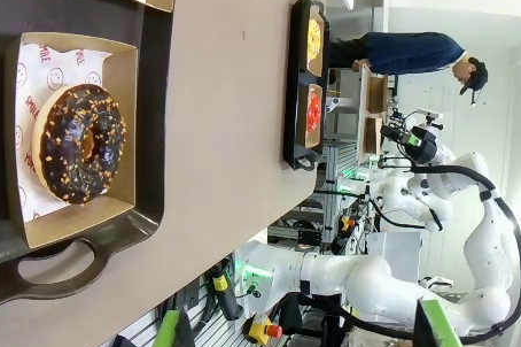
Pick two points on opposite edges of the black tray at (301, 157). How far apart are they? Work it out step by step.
Real size ≈ 38.3 cm
Edge pixels: (301, 167), (312, 1)
Size in the image = √((312 - 301)² + (167 - 1)²) = 166 px
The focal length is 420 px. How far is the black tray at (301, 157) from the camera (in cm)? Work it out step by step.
Distance from the camera = focal length · real size / size in the image = 420 · 38.3 / 166 = 96.9 cm
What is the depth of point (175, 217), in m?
0.50
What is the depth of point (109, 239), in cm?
35.6
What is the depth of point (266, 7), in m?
0.73
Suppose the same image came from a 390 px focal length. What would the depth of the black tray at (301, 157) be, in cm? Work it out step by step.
Distance from the camera = focal length · real size / size in the image = 390 · 38.3 / 166 = 90.0 cm
